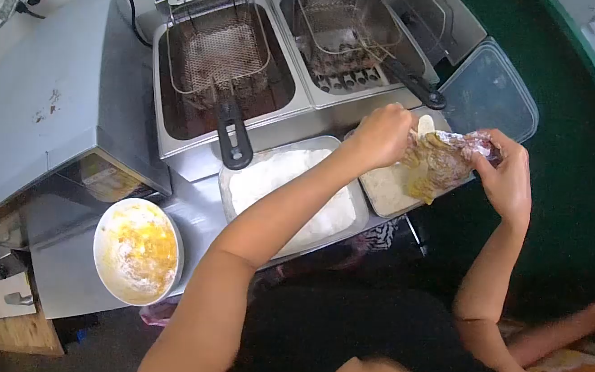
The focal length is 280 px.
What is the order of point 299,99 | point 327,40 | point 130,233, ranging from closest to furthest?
1. point 299,99
2. point 130,233
3. point 327,40

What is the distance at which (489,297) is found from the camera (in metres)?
0.29

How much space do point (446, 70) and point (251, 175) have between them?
48.8cm

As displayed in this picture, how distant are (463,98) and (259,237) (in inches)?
20.02

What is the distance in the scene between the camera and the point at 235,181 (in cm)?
55.1

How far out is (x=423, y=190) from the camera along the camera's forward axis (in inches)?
18.11

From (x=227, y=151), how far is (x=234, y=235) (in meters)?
0.09

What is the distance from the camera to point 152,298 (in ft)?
1.50

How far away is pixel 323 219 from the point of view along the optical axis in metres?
0.53

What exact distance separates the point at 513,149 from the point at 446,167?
0.14 m

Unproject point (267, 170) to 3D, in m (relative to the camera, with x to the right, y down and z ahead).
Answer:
(-0.061, -0.030, 0.558)

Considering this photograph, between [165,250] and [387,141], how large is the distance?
463mm

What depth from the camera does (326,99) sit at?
1.467ft

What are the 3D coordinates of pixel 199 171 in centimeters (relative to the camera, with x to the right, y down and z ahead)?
(-20.8, -2.8, 56.0)

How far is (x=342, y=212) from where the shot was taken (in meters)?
0.55

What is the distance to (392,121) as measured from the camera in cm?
30.9

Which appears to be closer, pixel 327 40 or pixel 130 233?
pixel 130 233

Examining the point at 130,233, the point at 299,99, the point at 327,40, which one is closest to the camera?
the point at 299,99

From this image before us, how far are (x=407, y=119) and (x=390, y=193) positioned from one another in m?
0.25

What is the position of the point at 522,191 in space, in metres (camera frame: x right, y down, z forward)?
(0.255, 0.011, 0.238)

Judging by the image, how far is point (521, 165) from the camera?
9.32 inches

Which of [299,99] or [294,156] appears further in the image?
[294,156]
